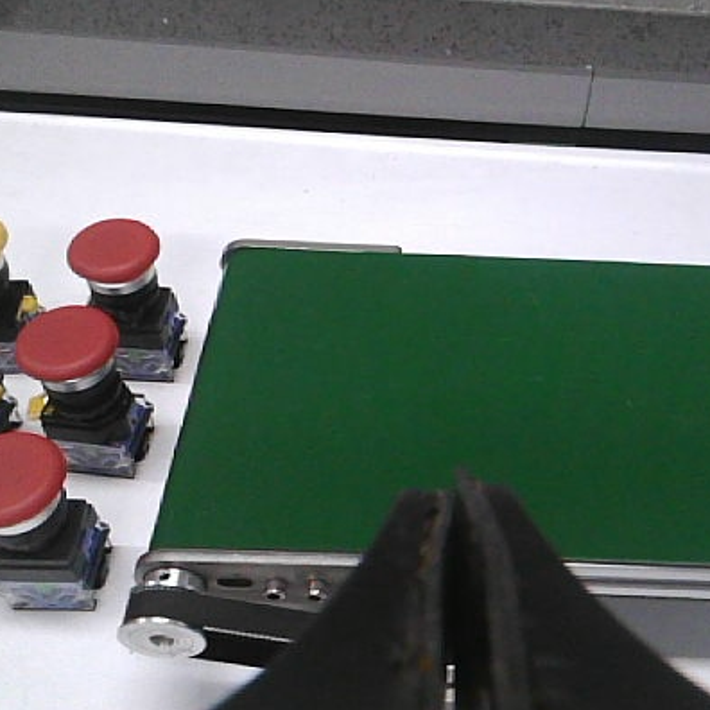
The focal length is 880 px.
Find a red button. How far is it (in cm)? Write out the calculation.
Pixel: (65, 343)
Opposite edges: (17, 344), (117, 344)
Size in the image = 117 - 17 = 100 px
Real size ≈ 3.7 cm
Distance from the camera = focal length × real size / size in the image = 880 × 3.7 / 100 = 32.6 cm
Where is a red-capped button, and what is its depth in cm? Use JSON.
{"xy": [6, 481], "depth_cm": 29.8}
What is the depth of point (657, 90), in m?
0.541
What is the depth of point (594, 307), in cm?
37.5
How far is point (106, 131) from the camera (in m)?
0.553
